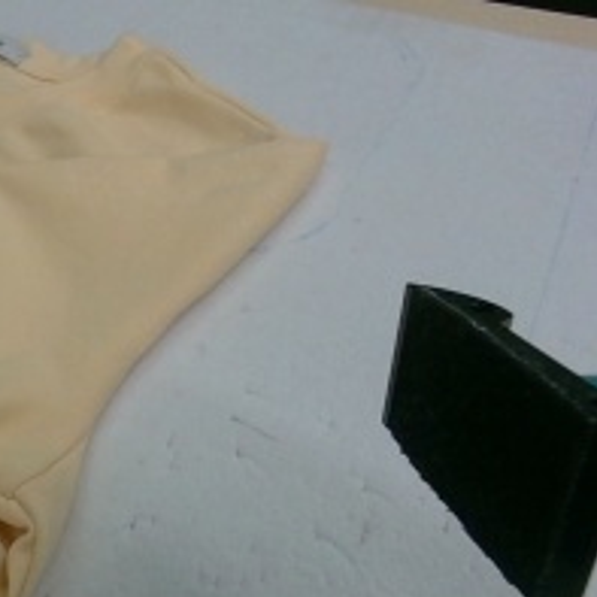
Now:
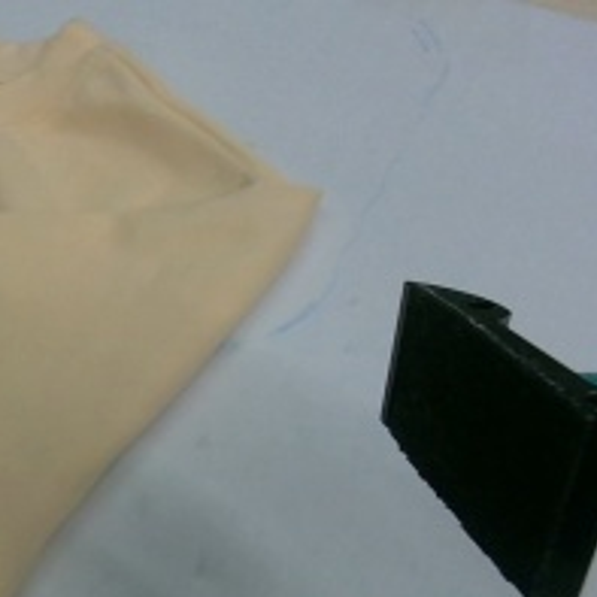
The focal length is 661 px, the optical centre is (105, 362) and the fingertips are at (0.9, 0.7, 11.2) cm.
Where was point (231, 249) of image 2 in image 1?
[261, 179]
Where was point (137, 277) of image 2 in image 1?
[189, 196]
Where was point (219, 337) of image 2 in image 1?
[254, 241]
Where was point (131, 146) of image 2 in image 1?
[178, 116]
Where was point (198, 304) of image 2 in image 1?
[237, 214]
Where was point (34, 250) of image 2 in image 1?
[106, 180]
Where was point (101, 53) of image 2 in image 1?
[151, 54]
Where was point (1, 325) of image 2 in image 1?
[82, 228]
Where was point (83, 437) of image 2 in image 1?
[153, 298]
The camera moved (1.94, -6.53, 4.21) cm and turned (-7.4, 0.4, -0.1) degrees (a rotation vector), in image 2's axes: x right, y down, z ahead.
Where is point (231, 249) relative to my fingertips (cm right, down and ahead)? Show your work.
Same point in image 1: (261, 179)
Lens distortion: small
Without the rotation = (261, 179) rotated by (7.4, -0.4, 0.1) degrees = (264, 84)
Shift in y = 84 - 249 = -165 px
Pixels from centre = 84 - 362 = -278 px
Depth = (focal length · move down - pixels from centre · move ahead) / shift = (661 · (-6.53) - (-278) · 4.21) / (-165) = (-4316.33 - (-1170.38)) / (-165) = -3145.95 / (-165) = 19.1 cm
Right of the camera = (x - centre x) · depth / focal length = (231 - 105) · 19.1 / 661 = 3.6 cm
Down from the camera = (y - centre y) · depth / focal length = (249 - 362) · 19.1 / 661 = -3.3 cm
Offset = (right, down, depth) - fingertips = (3.6, -3.3, 19.1) - (0.9, 0.7, 11.2) = (2.7, -4.0, 7.9) cm
Between the fingers? no
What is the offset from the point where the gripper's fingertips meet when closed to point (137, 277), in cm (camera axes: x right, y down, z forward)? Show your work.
Same point in image 1: (189, 196)
Lens distortion: small
Without the rotation = (189, 196) rotated by (7.4, -0.4, 0.1) degrees = (188, 102)
Shift in y = 102 - 277 = -175 px
Pixels from centre = 102 - 362 = -260 px
Depth = (focal length · move down - pixels from centre · move ahead) / shift = (661 · (-6.53) - (-260) · 4.21) / (-175) = (-4316.33 - (-1094.6)) / (-175) = -3221.73 / (-175) = 18.4 cm
Right of the camera = (x - centre x) · depth / focal length = (137 - 105) · 18.4 / 661 = 0.9 cm
Down from the camera = (y - centre y) · depth / focal length = (277 - 362) · 18.4 / 661 = -2.4 cm
Offset = (right, down, depth) - fingertips = (0.9, -2.4, 18.4) - (0.9, 0.7, 11.2) = (0.0, -3.1, 7.2) cm
Between the fingers? no
